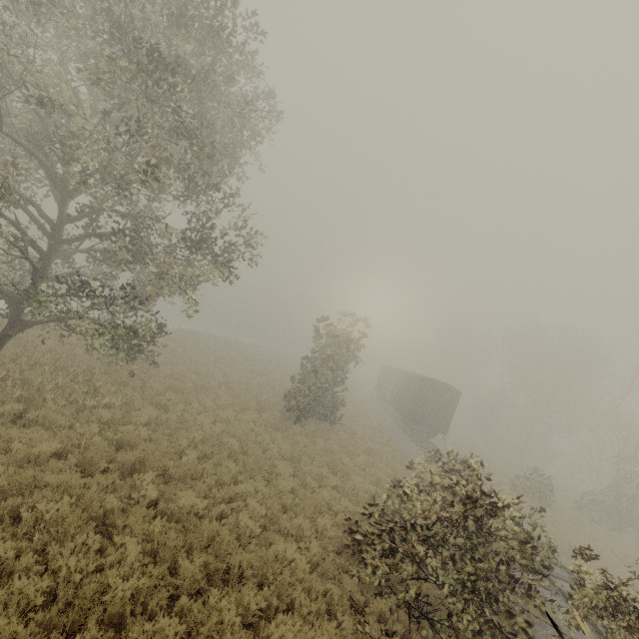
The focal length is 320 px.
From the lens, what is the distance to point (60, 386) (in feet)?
36.8

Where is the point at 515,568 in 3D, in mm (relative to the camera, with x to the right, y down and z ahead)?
(4560, 5790, 7426)

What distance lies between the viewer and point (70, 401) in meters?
10.3

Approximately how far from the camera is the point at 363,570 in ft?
25.0

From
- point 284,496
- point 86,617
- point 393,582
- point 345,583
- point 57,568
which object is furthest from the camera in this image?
point 284,496

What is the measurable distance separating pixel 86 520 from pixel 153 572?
1696 mm

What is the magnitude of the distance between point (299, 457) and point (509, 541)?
8.28 m

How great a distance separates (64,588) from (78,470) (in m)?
3.67

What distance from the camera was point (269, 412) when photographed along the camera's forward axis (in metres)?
17.8

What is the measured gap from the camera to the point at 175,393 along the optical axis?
15.2 meters

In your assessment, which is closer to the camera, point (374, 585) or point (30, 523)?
point (30, 523)

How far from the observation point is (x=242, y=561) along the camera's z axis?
6383mm

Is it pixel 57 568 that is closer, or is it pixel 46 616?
pixel 46 616

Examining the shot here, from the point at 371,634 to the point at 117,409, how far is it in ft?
33.1

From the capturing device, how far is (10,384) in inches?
390

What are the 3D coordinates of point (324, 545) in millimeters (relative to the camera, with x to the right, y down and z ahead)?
(144, 5945, 8398)

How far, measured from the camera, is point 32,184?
12.2 metres

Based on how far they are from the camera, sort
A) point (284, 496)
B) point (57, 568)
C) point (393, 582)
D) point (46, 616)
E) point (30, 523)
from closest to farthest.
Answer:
point (46, 616), point (57, 568), point (30, 523), point (393, 582), point (284, 496)

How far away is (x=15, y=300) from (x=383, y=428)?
925 inches

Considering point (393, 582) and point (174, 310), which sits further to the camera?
point (174, 310)

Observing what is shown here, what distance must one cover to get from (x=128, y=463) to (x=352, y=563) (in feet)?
20.9

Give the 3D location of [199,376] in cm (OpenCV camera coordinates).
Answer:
(-750, 358, 1991)

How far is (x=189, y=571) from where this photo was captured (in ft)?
18.7
